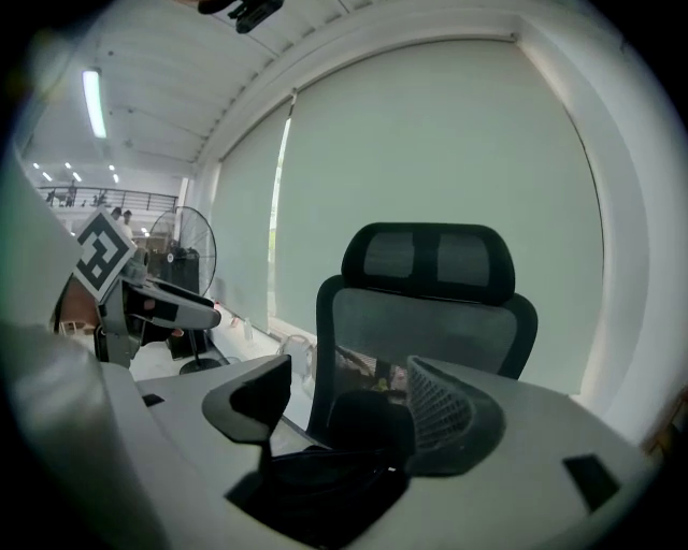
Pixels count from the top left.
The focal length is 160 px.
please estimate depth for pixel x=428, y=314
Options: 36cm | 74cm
36cm
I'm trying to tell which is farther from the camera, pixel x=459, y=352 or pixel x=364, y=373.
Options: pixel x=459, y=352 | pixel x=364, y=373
pixel x=364, y=373
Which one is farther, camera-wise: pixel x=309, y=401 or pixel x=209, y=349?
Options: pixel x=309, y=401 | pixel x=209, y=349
pixel x=209, y=349
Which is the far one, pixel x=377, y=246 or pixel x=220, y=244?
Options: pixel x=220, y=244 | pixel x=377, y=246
pixel x=220, y=244
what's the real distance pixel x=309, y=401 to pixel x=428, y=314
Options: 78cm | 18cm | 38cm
78cm
